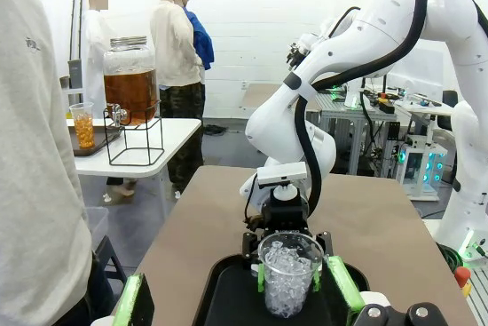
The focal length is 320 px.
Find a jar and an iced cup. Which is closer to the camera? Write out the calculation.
Jar: pixel (129, 79), depth ≈ 80.3 cm
Iced cup: pixel (289, 256), depth ≈ 43.7 cm
Comparison: 43.7 < 80.3
Closer to the camera: iced cup
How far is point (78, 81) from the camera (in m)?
3.40
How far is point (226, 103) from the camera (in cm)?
419.4
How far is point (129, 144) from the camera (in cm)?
107.5
